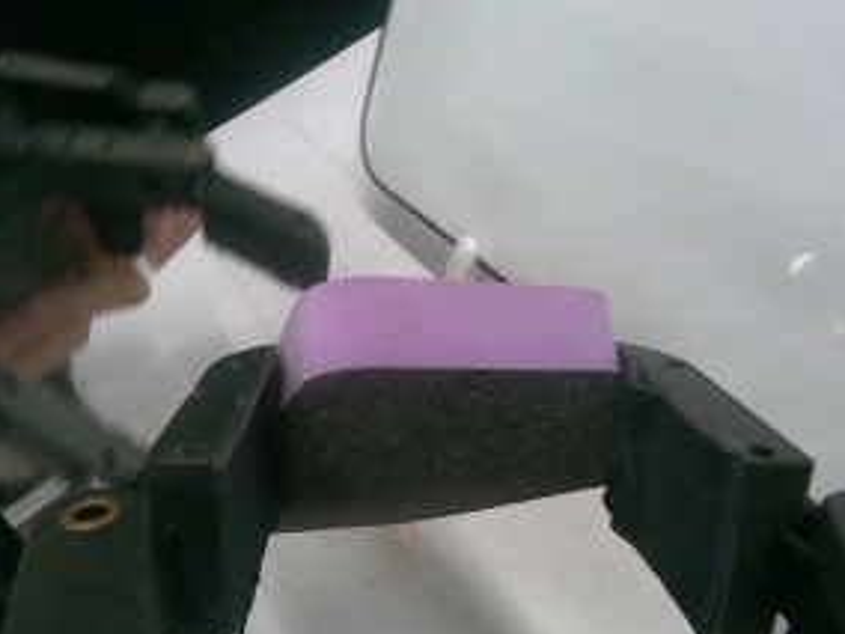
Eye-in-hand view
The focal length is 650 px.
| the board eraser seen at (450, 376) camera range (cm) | 8 |
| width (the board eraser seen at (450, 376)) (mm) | 47 |
